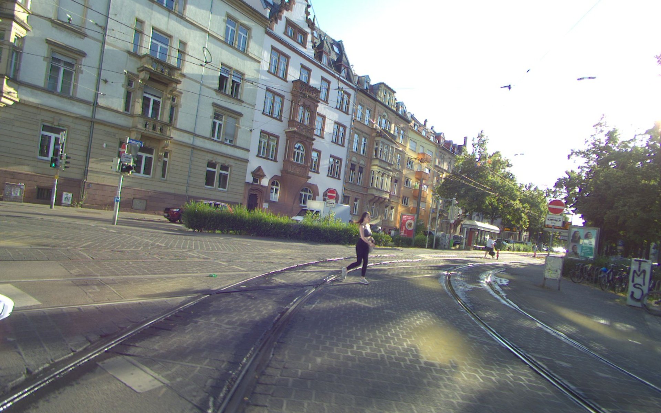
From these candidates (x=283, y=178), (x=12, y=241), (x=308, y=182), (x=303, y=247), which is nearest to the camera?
(x=12, y=241)

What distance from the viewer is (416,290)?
8.94 metres

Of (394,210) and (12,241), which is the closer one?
(12,241)

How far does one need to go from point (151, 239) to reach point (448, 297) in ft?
32.0

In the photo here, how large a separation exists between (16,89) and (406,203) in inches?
1818

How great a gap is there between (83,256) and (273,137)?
26.6m

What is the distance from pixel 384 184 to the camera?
46.6m

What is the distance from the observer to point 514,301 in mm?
9514

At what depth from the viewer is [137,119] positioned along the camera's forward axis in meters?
22.6

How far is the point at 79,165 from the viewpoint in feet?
69.5

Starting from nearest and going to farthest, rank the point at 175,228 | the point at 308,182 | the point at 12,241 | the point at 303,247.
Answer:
the point at 12,241, the point at 303,247, the point at 175,228, the point at 308,182

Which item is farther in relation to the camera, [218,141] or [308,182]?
[308,182]

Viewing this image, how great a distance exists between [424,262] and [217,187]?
1865 centimetres

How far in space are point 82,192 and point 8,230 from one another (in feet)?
45.7

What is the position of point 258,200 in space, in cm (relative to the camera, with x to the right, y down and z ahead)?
(-693, -138, 3219)

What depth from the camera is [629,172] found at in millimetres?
23819

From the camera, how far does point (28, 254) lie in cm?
676

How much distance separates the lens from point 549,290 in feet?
43.8

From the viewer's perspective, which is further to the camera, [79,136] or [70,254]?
[79,136]

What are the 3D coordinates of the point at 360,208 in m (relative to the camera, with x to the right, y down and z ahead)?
(3.71, -0.90, 44.40)

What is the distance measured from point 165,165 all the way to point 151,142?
4.61 meters

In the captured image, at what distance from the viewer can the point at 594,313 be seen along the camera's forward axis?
9.70m

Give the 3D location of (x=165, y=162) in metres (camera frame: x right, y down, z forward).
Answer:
(-13.85, -4.23, 28.27)
